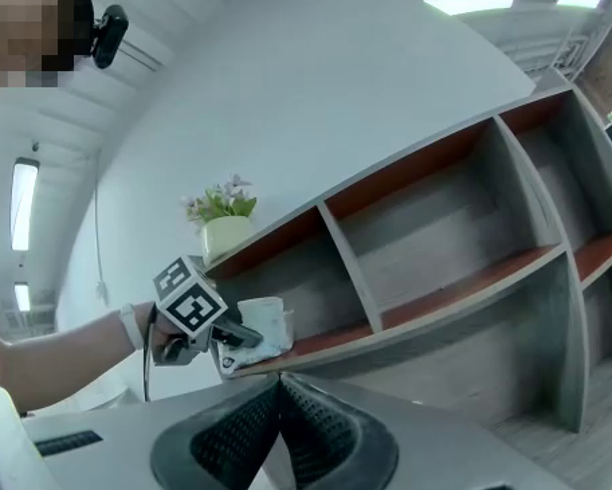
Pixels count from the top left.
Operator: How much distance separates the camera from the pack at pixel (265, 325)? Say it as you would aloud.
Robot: three hundred forty-three millimetres
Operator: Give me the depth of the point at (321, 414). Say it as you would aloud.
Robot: sixty-seven millimetres
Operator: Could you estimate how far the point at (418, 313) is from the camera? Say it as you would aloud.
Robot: two hundred sixty-seven millimetres
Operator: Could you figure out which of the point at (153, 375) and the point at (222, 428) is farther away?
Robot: the point at (153, 375)
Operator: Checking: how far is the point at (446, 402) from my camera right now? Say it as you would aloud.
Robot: three hundred one millimetres
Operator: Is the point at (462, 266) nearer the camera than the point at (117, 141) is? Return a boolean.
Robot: true
